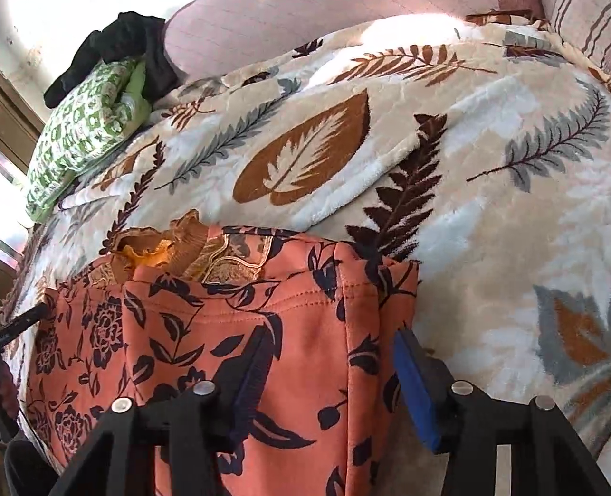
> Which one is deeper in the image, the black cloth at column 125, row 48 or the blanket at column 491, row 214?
the black cloth
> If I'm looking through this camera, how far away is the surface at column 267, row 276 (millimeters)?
202 millimeters
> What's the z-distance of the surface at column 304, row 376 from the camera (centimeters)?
14.7 centimeters
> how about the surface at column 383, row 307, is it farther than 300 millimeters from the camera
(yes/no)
no
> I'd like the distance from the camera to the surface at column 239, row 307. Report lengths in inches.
7.5 inches
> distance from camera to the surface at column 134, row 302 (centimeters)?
19.9 centimeters
